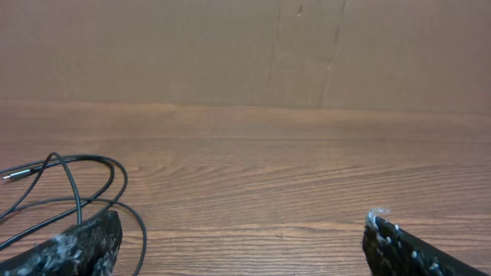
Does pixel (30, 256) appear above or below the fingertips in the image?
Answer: below
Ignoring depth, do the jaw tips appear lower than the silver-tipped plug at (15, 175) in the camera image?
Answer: yes
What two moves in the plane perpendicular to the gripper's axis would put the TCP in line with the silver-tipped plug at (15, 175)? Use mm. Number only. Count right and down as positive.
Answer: (-308, 118)
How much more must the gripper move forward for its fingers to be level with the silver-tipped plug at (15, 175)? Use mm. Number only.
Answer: 203
